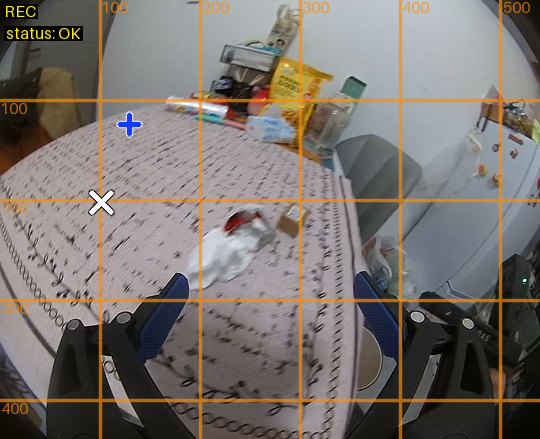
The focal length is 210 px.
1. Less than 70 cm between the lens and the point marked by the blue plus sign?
yes
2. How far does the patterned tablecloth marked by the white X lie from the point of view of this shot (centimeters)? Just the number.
20.8
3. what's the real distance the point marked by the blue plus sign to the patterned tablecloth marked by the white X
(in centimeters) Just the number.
30.9
